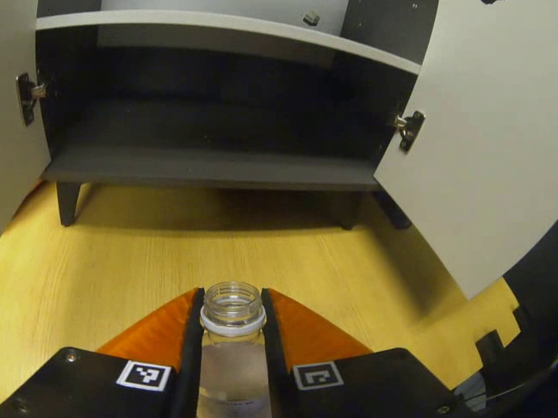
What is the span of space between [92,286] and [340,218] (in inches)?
15.65

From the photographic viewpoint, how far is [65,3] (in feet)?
0.529

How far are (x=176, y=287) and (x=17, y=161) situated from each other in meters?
0.245

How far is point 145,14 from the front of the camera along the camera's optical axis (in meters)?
0.158

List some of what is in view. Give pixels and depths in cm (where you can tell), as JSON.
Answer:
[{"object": "clear bottle", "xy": [234, 367]}, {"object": "cabinet", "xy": [218, 166], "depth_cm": 31.8}, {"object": "wooden table", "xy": [114, 268], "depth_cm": 30.2}]

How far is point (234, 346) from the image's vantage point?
0.113 metres

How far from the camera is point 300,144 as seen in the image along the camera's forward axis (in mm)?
408

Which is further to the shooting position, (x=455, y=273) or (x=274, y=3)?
(x=274, y=3)

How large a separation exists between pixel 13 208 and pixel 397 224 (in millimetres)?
584

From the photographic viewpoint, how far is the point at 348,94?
450 millimetres

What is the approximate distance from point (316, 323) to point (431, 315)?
37.4 centimetres

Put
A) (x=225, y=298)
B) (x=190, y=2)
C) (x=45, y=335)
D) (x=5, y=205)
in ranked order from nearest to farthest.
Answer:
(x=225, y=298), (x=5, y=205), (x=45, y=335), (x=190, y=2)

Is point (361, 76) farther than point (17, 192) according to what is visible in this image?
Yes

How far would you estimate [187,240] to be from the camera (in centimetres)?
37.3

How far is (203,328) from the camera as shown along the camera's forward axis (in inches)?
4.44

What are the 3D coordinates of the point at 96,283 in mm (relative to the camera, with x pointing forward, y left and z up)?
(278, 219, -115)

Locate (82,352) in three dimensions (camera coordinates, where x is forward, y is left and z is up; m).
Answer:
(0.063, 0.062, -0.059)

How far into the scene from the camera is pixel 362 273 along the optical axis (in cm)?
41.0
